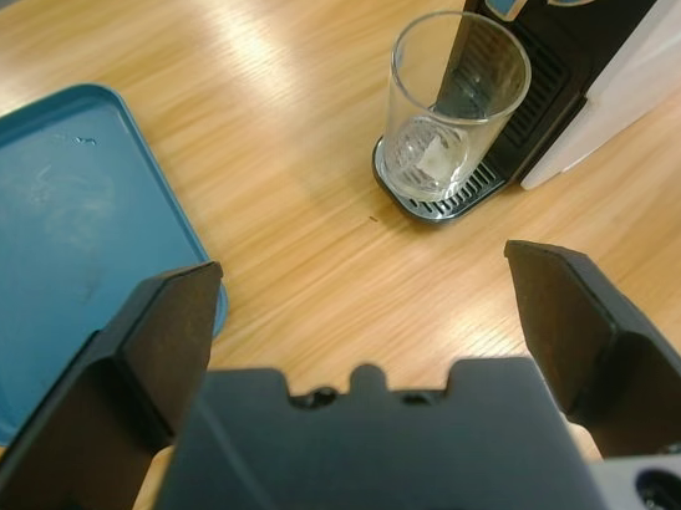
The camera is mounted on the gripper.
Operator: From this vantage point, how far off is pixel (x=594, y=417) (cm)? Format: JSON
Robot: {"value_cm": 7.7}
Operator: nearer the camera? pixel (x=23, y=229) or pixel (x=177, y=1)
Format: JSON
Robot: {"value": "pixel (x=23, y=229)"}
Operator: What's the straight distance from pixel (x=23, y=229) over to pixel (x=366, y=71) (cm)? Format: JSON
Robot: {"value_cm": 29.5}
